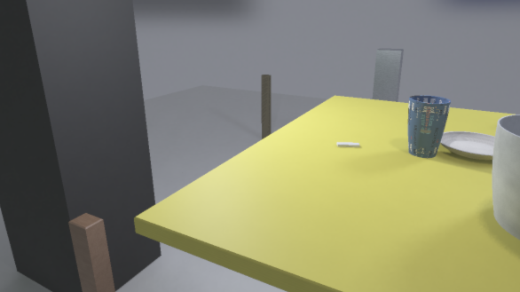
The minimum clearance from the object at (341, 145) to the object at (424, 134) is 10.8 cm.
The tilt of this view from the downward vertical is 69 deg.
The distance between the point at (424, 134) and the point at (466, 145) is 16.6 cm.
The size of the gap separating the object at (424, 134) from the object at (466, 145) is 1.4 cm.
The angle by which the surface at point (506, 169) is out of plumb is 6 deg.
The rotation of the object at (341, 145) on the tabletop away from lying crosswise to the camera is 7 deg.
